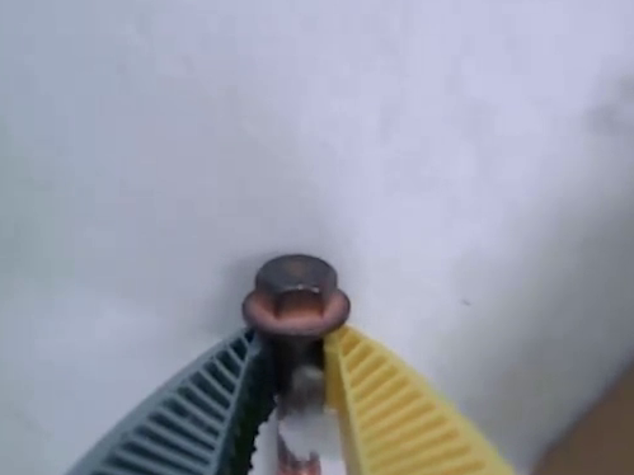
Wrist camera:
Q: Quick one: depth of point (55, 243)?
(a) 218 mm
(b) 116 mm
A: b
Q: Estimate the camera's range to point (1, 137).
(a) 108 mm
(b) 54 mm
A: a
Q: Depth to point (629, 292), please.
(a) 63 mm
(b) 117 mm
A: b
